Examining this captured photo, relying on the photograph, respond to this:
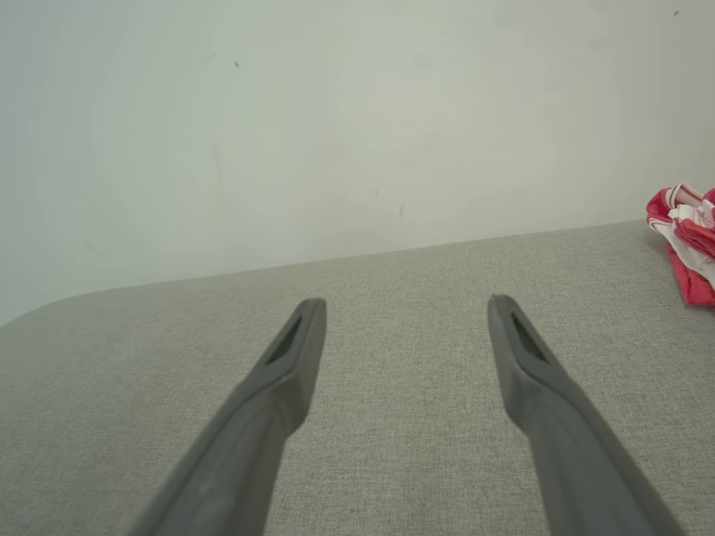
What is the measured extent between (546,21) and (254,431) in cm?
59.0

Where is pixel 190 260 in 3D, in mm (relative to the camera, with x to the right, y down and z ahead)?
(-294, -12, 777)

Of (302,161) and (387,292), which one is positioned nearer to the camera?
(387,292)

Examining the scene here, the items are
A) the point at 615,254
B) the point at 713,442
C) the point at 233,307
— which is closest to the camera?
the point at 713,442

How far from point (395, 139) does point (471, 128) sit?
11.0 cm

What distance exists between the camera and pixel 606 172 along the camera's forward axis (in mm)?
532

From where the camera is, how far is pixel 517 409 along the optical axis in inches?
3.19

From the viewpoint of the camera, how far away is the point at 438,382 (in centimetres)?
25.5

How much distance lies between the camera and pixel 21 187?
2.624 feet

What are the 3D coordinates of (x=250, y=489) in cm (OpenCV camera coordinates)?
(-1.7, 3.6, 6.6)

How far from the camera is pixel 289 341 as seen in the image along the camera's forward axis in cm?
9.8

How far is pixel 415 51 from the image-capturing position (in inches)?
21.36

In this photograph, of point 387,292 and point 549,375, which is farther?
point 387,292

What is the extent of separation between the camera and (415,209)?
62.9cm

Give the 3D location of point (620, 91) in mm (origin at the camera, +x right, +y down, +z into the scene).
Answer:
(341, -232, 491)

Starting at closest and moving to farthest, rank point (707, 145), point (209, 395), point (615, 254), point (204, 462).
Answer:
point (204, 462), point (209, 395), point (615, 254), point (707, 145)

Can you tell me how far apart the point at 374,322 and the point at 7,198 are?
823 millimetres

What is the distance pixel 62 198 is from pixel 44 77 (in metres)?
0.196

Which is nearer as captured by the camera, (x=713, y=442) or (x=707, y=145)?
(x=713, y=442)

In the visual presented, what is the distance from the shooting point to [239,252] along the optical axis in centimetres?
74.3

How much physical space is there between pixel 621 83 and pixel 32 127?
904mm

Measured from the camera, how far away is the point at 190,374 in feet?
1.109

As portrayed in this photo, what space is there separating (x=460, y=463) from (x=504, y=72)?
0.501 metres
